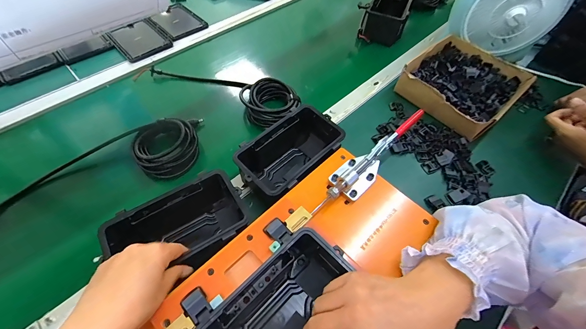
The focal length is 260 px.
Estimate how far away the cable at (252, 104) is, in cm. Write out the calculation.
Opposite edges: (152, 66), (274, 123)
Actual size: about 30.3 cm
Size in the image = sqrt((274 - 152)^2 + (123 - 66)^2) = 135 px
Distance = focal length * actual size / size in the image = 260 * 30.3 / 135 = 58.4 cm
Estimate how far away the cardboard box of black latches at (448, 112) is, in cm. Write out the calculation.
Opposite edges: (418, 54), (506, 112)
Actual size: about 23.8 cm
Size in the image = sqrt((506 - 418)^2 + (112 - 54)^2) = 105 px
Distance = focal length * actual size / size in the image = 260 * 23.8 / 105 = 58.9 cm
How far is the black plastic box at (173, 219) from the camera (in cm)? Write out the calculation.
Opposite edges: (103, 259), (240, 198)
Actual size: about 21.7 cm
Size in the image = sqrt((240 - 103)^2 + (259 - 198)^2) = 150 px
Distance = focal length * actual size / size in the image = 260 * 21.7 / 150 = 37.6 cm
